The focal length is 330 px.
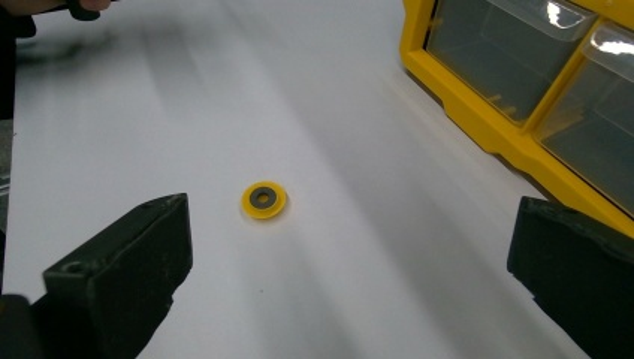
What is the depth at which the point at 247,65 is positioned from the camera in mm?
323

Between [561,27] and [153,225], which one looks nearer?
[153,225]

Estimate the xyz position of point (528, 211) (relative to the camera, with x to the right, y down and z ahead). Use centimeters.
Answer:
(4.8, 0.7, 7.3)

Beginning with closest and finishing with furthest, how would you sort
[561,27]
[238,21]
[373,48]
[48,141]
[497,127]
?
[561,27] → [497,127] → [48,141] → [373,48] → [238,21]

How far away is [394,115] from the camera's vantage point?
27.6 cm

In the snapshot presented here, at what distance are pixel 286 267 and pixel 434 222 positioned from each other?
0.330 ft

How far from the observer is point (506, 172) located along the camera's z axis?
23.8 centimetres

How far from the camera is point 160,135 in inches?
10.40

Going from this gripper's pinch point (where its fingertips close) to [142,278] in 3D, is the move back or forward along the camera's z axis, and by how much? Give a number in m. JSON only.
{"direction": "back", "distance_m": 0.044}

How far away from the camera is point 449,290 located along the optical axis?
18.6 centimetres

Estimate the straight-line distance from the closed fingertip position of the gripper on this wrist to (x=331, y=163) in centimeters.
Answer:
13.4

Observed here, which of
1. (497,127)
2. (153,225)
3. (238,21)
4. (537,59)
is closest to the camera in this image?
(153,225)

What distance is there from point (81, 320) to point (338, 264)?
6.03 inches

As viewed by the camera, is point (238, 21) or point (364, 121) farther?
point (238, 21)

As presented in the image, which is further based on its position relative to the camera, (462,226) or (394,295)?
(462,226)

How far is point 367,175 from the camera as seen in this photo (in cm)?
23.8

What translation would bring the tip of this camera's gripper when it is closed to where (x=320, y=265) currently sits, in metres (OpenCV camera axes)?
(-0.006, 0.045, 0.084)

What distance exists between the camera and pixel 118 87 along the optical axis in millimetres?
304

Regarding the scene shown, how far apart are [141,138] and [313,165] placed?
0.469ft

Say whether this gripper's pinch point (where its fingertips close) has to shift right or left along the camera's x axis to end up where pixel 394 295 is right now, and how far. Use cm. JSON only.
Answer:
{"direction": "right", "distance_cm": 3.5}

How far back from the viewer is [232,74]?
1.030 ft

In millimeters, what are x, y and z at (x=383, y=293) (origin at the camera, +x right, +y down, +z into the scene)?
(38, 66, 186)

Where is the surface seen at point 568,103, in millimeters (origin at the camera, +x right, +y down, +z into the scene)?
(154, -46, 197)

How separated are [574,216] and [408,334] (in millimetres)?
129

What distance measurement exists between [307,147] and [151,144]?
0.407ft

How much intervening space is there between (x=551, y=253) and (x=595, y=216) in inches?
6.88

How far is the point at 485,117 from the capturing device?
0.792ft
